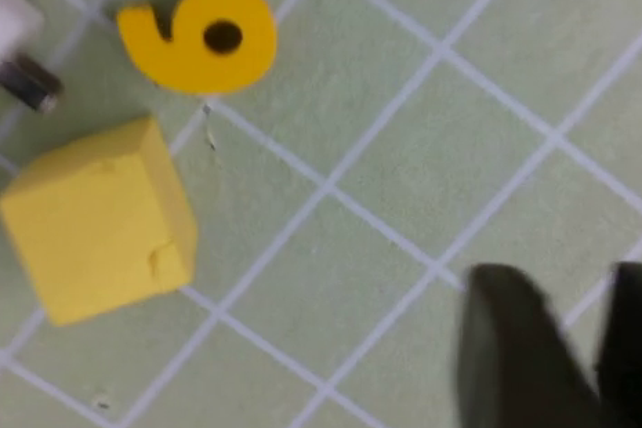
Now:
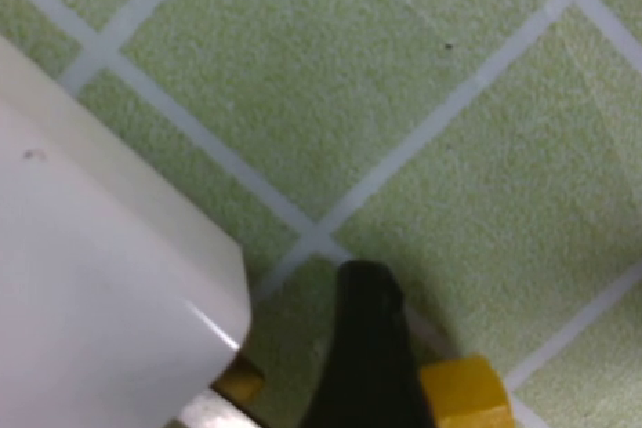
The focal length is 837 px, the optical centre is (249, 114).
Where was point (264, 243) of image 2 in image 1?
[62, 16]
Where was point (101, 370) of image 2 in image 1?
out of view
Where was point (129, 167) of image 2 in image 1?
out of view
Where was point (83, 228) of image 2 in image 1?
out of view
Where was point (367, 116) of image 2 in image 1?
out of view
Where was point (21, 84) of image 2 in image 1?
out of view
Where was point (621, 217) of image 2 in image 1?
out of view
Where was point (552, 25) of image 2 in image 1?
out of view
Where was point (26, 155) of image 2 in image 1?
out of view
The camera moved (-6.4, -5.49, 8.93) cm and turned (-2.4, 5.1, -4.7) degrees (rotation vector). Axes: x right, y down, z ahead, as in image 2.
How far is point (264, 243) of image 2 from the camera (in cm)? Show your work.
Match in image 1: (62, 16)
Lens distortion: small
With the camera's turn undone = (62, 16) rotated by (2.4, -5.1, 4.7) degrees = (-9, -41)
Shift in y = -41 - 243 = -284 px
Pixels from centre = -41 - 114 = -155 px
Depth = (focal length × move down - pixels from centre × move ahead) / shift = (837 × (-5.49) - (-155) × 8.93) / (-284) = (-4595.13 - (-1384.15)) / (-284) = -3210.98 / (-284) = 11.3 cm
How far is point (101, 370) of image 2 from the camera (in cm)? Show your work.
Match in image 1: out of view, so can't triangulate
Estimated depth ≈ 8.6 cm
